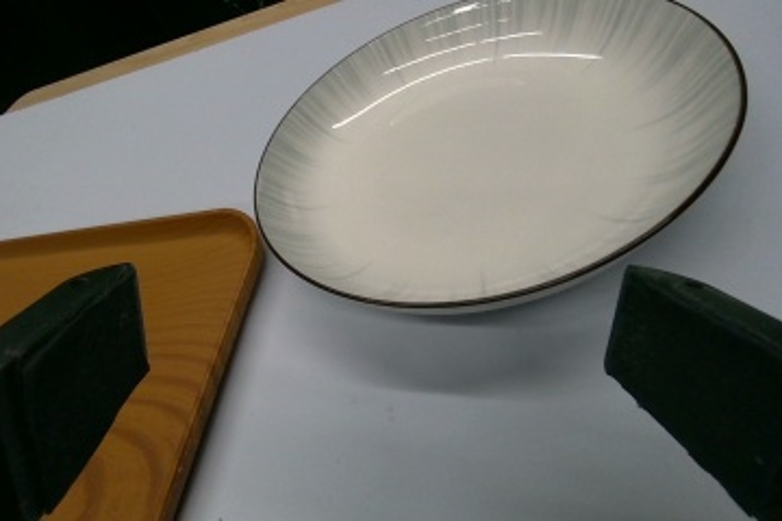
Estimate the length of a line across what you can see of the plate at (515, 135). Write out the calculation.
Physical span ≈ 17.1 cm
Opposite edges: (263, 156), (726, 156)
Span in pixels = 726 - 263 = 463 px
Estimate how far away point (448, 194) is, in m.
0.203
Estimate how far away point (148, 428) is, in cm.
19.5
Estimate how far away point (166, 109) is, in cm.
38.6
